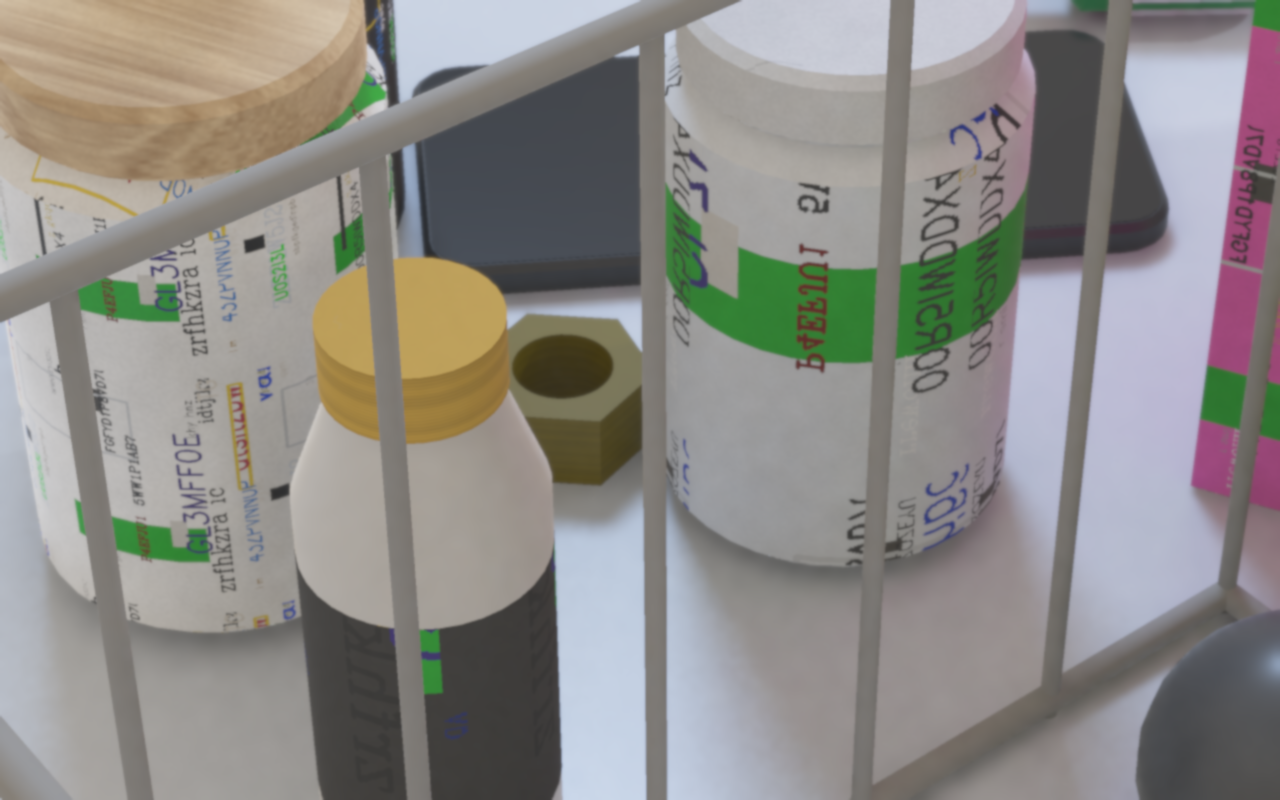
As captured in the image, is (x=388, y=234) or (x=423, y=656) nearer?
(x=388, y=234)

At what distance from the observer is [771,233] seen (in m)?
0.575

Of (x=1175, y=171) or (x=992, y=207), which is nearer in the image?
(x=992, y=207)

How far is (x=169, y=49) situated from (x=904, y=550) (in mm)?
171

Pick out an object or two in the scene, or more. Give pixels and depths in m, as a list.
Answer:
- jar (810, 268): 0.577 m

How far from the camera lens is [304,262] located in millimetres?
563

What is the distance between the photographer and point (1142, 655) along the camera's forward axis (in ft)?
1.985

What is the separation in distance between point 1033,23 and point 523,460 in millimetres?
295

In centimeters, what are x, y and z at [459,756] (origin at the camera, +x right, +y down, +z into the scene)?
(-3.0, 5.8, 53.9)

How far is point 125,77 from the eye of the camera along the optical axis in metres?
0.545

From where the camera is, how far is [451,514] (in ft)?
1.671

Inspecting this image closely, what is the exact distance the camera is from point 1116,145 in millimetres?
517

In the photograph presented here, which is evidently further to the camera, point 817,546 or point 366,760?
point 817,546

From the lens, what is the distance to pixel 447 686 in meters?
0.528

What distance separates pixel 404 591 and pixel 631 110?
28.4 cm

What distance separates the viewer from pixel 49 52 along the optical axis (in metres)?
0.551

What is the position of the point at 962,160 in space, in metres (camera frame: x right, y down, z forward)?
(0.056, -0.041, 0.569)

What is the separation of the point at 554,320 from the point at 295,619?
0.085 m
